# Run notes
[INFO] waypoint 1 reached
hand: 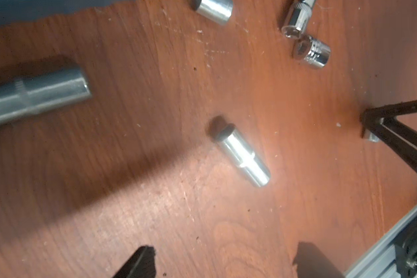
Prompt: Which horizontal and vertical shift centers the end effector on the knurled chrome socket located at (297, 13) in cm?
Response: right by 4.9cm, then up by 8.1cm

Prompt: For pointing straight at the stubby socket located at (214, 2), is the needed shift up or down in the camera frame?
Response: up

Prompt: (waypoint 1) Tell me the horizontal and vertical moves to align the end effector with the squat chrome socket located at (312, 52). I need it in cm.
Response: right by 6.3cm, then up by 5.7cm

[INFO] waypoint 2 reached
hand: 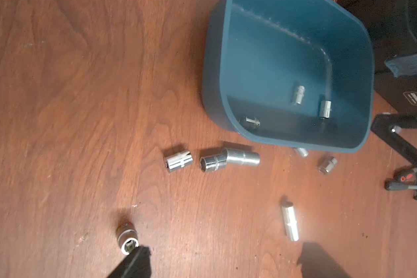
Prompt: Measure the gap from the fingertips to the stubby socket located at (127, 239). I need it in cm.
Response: 13.1cm

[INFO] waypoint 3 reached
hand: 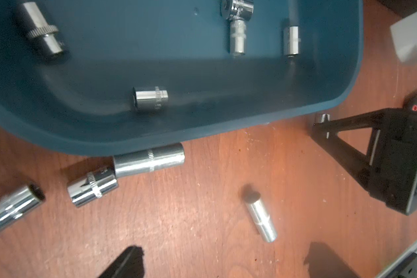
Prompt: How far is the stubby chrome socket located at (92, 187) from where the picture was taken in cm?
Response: 13.7cm

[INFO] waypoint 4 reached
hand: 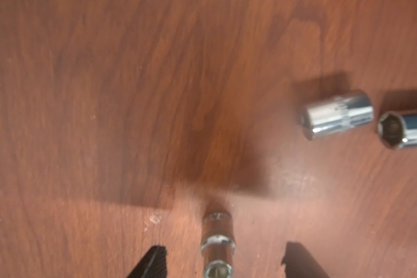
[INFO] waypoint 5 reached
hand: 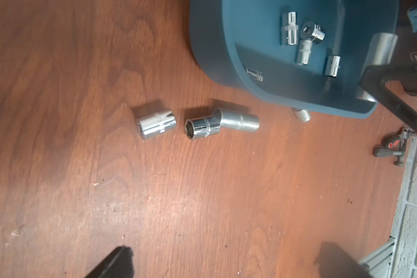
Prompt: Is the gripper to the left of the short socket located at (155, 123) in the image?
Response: no

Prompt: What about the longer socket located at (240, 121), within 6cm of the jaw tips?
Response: no

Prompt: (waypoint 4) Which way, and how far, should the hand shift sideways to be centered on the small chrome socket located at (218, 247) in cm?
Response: left by 0.5cm

